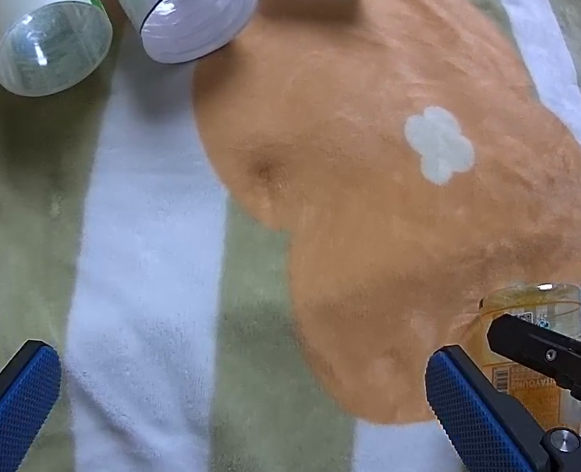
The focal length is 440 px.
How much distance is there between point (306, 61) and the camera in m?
0.23

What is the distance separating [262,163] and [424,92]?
11.3 centimetres

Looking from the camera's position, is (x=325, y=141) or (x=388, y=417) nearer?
(x=388, y=417)

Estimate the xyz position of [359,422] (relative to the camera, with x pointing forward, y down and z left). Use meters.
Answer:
(0.192, 0.089, -0.034)

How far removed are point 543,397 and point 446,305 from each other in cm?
7.2

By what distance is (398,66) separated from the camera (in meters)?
0.25

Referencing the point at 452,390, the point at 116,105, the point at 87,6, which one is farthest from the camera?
the point at 116,105

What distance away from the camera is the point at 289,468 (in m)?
0.18

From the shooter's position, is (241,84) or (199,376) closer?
(199,376)

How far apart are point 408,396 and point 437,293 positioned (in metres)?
0.06

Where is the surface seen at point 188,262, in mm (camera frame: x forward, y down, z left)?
(195, 12, 47)

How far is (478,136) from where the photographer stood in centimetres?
24.3

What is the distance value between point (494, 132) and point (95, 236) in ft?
0.78

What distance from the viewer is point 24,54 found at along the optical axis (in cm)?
16.7

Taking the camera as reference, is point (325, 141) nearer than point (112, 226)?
No

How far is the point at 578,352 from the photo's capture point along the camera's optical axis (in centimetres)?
14.3

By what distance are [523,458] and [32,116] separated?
0.25 m

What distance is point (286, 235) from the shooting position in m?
0.21

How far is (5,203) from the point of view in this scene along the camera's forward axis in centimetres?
18.4

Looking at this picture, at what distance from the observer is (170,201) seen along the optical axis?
201 mm

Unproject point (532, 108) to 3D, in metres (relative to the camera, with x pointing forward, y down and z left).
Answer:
(0.259, -0.087, -0.172)

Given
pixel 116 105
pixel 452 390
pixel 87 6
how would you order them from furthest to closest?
1. pixel 116 105
2. pixel 87 6
3. pixel 452 390

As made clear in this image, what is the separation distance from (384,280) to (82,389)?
0.503 ft
